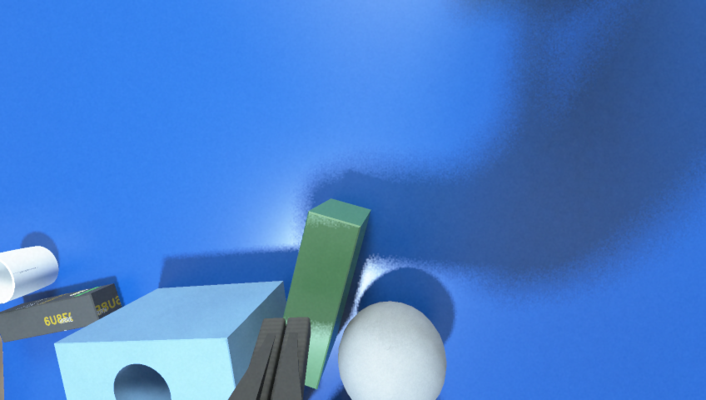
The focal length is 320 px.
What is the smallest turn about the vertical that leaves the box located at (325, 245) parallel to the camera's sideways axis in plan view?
around 75 deg
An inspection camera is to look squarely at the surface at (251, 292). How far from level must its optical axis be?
around 0 deg
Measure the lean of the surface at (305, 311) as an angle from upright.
around 90 deg
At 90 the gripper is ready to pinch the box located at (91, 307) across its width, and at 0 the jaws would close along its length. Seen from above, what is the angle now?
around 13 deg
